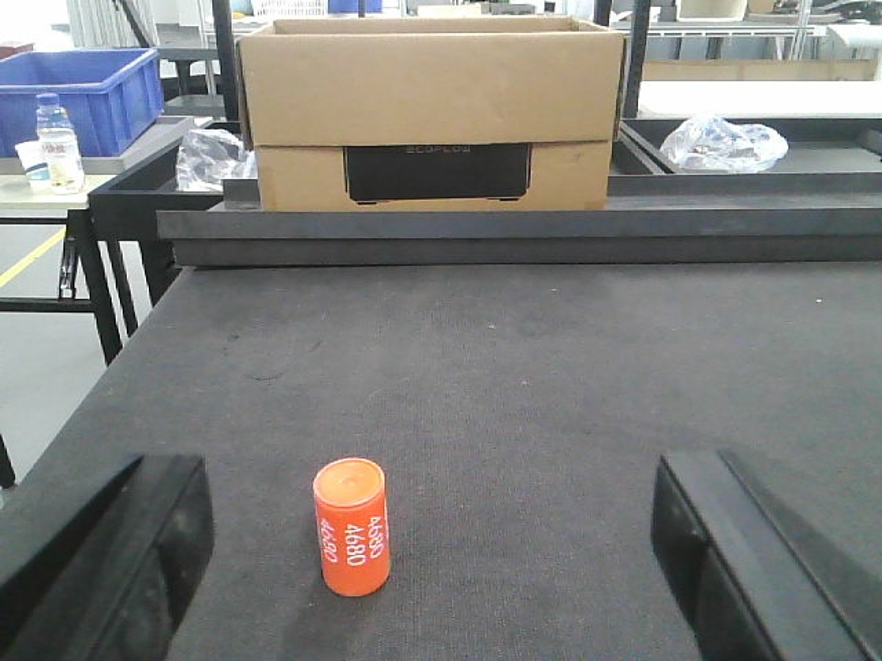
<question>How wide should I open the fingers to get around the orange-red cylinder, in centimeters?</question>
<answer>I'd put it at 4.2 cm.</answer>
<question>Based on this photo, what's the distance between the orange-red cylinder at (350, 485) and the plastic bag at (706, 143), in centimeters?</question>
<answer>I'd say 144.3 cm.</answer>
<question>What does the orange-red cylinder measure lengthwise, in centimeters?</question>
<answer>close to 8.6 cm</answer>
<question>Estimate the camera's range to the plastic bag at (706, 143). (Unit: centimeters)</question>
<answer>I'd say 158.9 cm.</answer>
